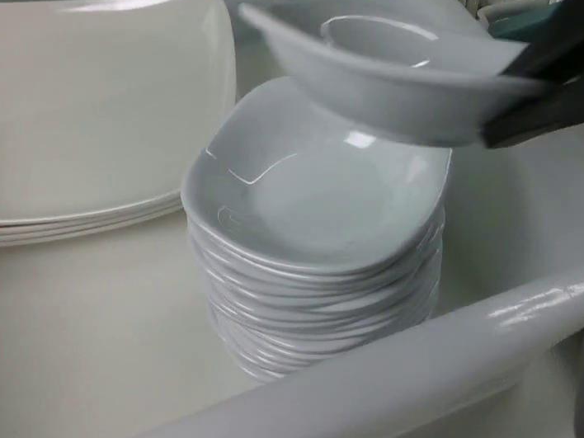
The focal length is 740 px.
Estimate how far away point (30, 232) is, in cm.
48.0
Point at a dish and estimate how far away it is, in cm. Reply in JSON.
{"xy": [392, 70], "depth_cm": 23.0}
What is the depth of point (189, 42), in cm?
60.9
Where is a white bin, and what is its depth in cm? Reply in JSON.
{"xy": [563, 280], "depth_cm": 32.9}
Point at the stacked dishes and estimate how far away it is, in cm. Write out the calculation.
Pixel: (317, 214)
Edges: (194, 249), (445, 186)
Size in pixels = √((445 − 194)² + (249 − 186)²) = 259 px
Physical size ≈ 12.5 cm
Depth = focal length × physical size ÷ size in pixels = 740 × 12.5 ÷ 259 = 35.7 cm
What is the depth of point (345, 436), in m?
0.282
